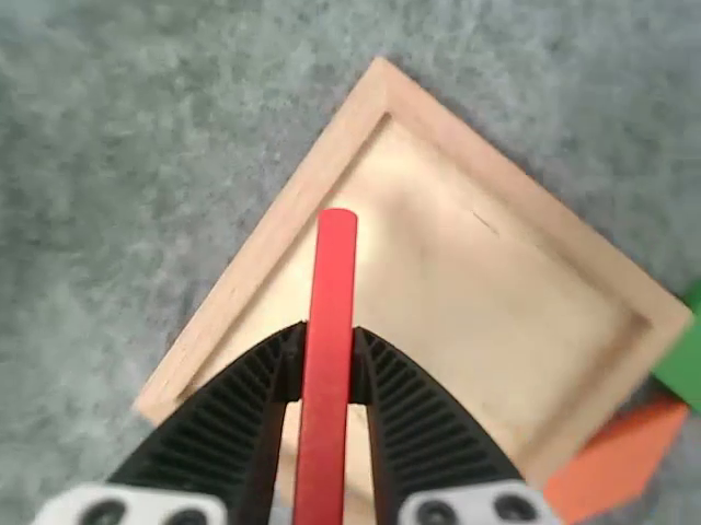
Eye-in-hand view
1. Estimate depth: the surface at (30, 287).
I'd estimate 15.2 cm.
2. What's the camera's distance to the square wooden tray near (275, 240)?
Its depth is about 14.2 cm.
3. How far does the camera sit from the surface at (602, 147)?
About 15.3 cm from the camera.
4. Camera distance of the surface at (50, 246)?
About 15.0 cm.
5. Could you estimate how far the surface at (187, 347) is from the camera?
14.8 cm from the camera.
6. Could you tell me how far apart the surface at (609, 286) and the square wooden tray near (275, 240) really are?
About 10.5 cm.
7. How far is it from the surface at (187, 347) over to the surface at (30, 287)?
I get 5.3 cm.
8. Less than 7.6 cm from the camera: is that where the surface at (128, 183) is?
No
